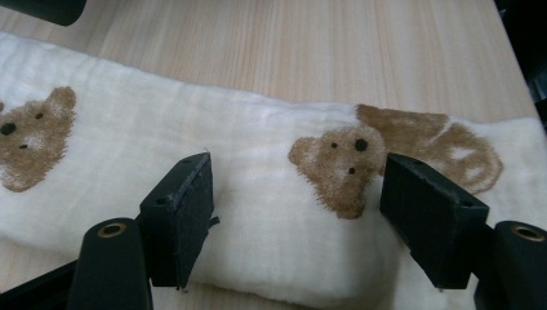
depth to the cloth at (192, 122) - 125 mm.
closest to lens, the spot at pixel (200, 255) or the spot at pixel (150, 199) - The spot at pixel (150, 199).
the spot at pixel (298, 127) camera range - 128 mm.
depth difference (the spot at pixel (311, 218) farther than the spot at pixel (170, 262)) - 47 mm.
measured distance the spot at pixel (298, 127) to the spot at pixel (50, 38) - 132 mm.
the spot at pixel (274, 14) camera range - 156 mm.
